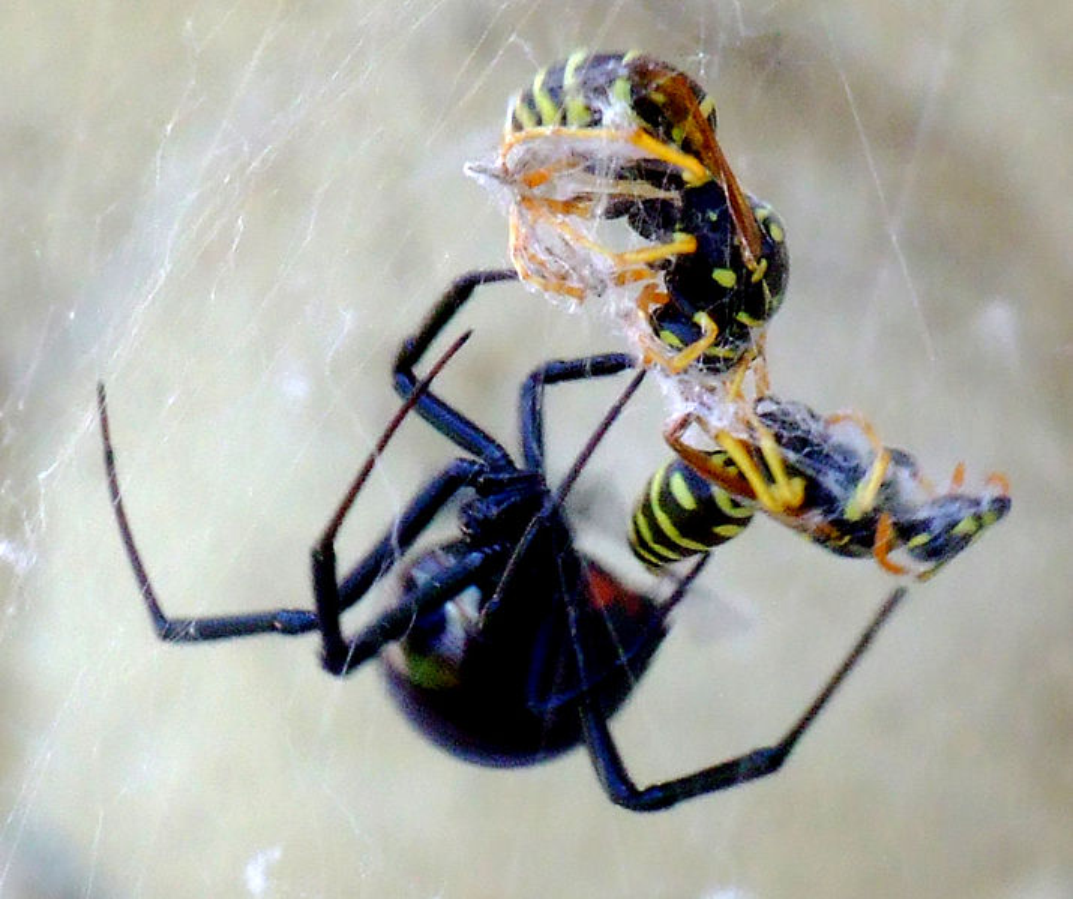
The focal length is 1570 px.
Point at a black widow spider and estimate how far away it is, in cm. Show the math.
Location: (494, 596)
Edge pixels: (98, 392), (782, 758)
Span in pixels = sqrt((782 - 98)^2 + (758 - 392)^2) = 776 px
Physical span ≈ 2.9 cm
Depth = focal length * physical span / span in pixels = 1570 * 2.9 / 776 = 5.9 cm
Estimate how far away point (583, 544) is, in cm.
6.0
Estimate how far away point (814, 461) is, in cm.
5.0
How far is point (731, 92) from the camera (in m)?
0.06
